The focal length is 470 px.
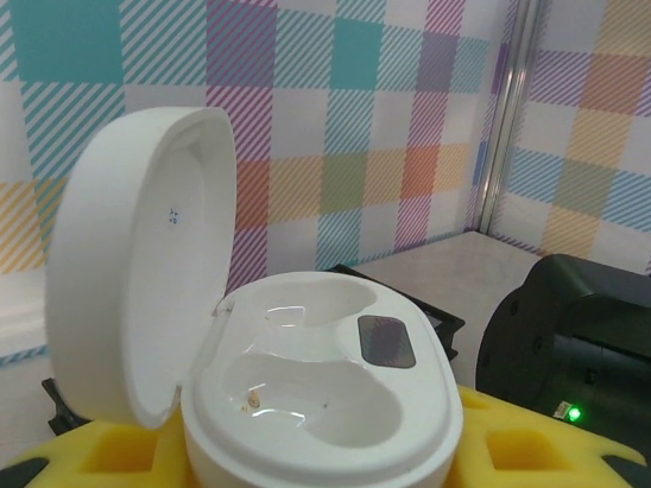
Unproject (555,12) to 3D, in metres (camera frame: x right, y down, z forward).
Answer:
(0.398, -0.401, 0.796)

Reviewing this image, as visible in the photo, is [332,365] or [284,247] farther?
[284,247]

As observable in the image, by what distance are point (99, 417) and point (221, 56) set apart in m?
0.506

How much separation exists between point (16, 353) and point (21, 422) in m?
0.114

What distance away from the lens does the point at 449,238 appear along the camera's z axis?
92.4cm

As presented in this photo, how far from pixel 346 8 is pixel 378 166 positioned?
0.234 metres

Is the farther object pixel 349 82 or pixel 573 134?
pixel 573 134

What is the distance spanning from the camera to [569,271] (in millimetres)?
171

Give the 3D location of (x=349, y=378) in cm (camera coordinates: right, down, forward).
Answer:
(0.3, 1.9, 6.8)

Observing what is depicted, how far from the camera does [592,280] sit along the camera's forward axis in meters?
0.163

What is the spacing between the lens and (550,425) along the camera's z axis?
69 mm

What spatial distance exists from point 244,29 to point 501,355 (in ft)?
1.484

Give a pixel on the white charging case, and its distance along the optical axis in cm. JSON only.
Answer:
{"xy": [323, 388], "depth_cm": 6.7}

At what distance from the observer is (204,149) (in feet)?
0.274

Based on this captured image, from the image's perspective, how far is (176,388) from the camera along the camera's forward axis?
0.228ft

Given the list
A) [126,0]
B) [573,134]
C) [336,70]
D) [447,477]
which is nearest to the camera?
[447,477]

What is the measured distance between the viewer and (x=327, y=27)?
1.889ft

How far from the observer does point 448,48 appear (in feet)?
2.413
